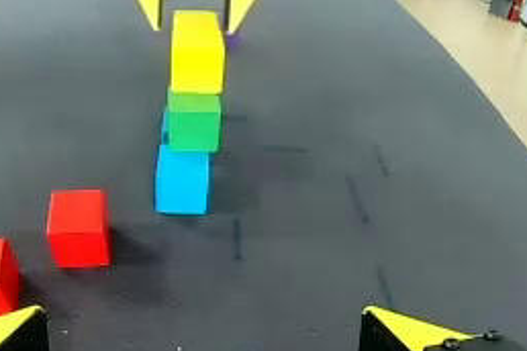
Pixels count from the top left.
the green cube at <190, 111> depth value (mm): 241
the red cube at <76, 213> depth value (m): 0.214
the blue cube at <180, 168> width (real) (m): 0.030
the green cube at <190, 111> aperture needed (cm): 2.9
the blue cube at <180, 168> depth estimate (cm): 24.8
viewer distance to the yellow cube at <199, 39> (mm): 244
